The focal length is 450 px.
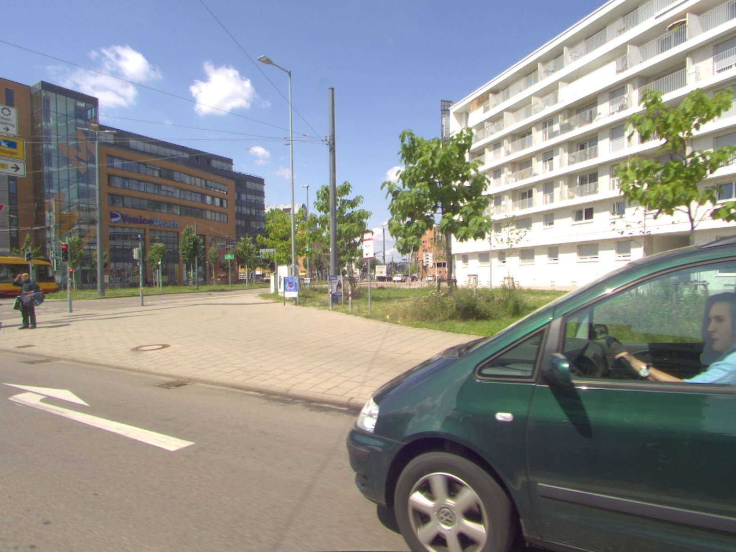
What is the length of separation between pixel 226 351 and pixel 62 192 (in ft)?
244

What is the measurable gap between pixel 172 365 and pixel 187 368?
0.47 m

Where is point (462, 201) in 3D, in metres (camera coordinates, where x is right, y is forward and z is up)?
(3.19, 15.29, 2.40)

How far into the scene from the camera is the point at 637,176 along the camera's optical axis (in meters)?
10.1

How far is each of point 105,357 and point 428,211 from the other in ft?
35.6

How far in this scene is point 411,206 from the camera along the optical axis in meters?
14.2

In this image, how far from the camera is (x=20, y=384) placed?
678cm

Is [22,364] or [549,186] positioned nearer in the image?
[22,364]

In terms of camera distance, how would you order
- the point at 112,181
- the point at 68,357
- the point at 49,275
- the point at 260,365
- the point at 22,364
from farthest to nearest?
1. the point at 112,181
2. the point at 49,275
3. the point at 68,357
4. the point at 22,364
5. the point at 260,365

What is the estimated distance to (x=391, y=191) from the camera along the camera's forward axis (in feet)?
47.0

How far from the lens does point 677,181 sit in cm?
1010

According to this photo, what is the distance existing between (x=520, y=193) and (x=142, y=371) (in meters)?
44.3

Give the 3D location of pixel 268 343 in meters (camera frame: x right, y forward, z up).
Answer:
(-2.19, 9.84, -1.42)

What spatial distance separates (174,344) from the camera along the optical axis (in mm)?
10092

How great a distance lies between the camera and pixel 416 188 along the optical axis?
1493cm

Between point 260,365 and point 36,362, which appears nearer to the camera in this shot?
point 260,365

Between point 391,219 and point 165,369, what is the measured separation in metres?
9.30

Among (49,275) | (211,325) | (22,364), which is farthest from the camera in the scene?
(49,275)

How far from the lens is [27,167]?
15.5 meters

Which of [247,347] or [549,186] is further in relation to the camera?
[549,186]

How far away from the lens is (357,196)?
75.7 ft

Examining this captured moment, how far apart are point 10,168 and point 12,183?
6484 centimetres

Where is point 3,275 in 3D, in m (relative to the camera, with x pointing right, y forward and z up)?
(-25.29, 31.05, 0.05)
